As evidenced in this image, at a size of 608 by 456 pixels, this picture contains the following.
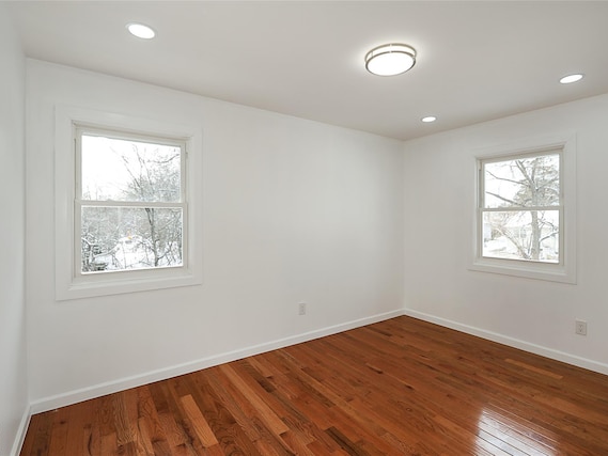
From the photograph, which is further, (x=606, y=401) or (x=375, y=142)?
(x=375, y=142)

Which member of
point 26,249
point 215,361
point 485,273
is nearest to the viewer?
point 26,249

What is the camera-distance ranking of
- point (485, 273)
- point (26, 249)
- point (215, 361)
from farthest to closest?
1. point (485, 273)
2. point (215, 361)
3. point (26, 249)

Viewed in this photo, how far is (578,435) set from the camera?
203cm

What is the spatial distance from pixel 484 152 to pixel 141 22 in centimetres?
354

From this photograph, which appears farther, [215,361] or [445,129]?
[445,129]

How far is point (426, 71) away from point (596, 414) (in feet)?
9.10

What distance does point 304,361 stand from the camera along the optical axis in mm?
3141

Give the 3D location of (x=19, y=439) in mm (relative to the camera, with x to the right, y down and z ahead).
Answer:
(-1696, 1266, 1977)

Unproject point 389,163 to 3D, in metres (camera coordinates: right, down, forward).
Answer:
(1.20, -0.89, 4.48)

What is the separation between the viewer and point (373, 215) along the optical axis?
14.2 ft

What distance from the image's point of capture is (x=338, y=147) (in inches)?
155

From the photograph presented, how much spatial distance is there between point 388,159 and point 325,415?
3324mm

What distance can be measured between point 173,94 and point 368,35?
5.79 ft

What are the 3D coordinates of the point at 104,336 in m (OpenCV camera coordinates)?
(-1.56, 0.85, 2.57)

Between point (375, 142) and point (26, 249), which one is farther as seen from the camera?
point (375, 142)

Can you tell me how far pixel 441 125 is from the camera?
12.6ft

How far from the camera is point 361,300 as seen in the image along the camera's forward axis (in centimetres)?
420

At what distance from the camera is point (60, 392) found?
2.41m

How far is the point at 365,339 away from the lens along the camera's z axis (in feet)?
12.2

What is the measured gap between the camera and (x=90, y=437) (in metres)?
2.07

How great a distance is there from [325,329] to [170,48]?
313 centimetres

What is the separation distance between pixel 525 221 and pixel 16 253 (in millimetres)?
4429
